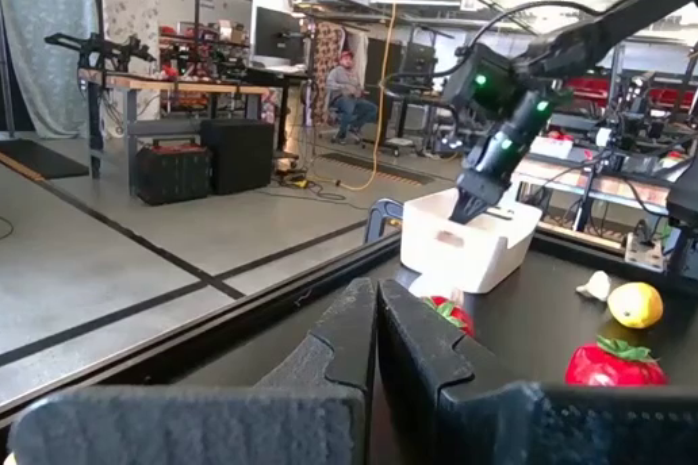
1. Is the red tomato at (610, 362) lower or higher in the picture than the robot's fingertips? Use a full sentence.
The red tomato at (610, 362) is lower in the picture.
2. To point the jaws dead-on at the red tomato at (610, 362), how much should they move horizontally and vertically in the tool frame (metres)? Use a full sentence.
The sideways and vertical offset from the gripper's axis to the red tomato at (610, 362) is 0.194 m right and 0.153 m down.
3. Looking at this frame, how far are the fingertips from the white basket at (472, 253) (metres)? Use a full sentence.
Distance from the claw tips to the white basket at (472, 253) is estimated at 0.443 m.
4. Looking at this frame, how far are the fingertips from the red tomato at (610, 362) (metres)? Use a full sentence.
Distance from the claw tips to the red tomato at (610, 362) is estimated at 0.303 m.
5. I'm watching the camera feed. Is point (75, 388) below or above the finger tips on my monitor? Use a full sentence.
In the photo, point (75, 388) is below the finger tips.
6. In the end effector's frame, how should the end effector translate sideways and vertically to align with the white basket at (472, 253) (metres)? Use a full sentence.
Aligning the claw with the white basket at (472, 253) in the gripper's frame takes 0.150 m right and 0.156 m down.
